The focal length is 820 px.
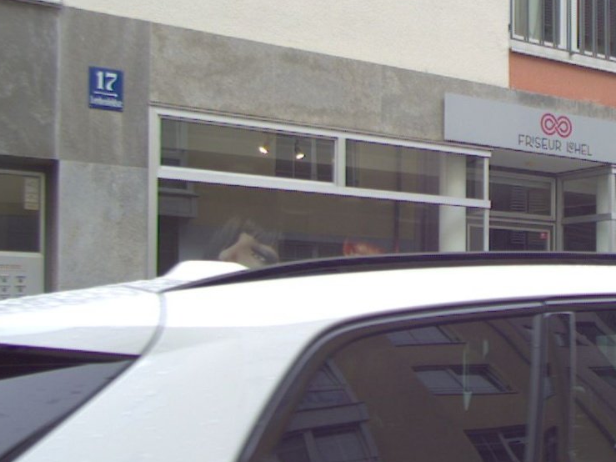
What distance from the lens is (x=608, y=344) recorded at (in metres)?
1.51

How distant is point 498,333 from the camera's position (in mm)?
1429

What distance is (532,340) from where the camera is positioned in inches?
55.6

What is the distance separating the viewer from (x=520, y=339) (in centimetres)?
141
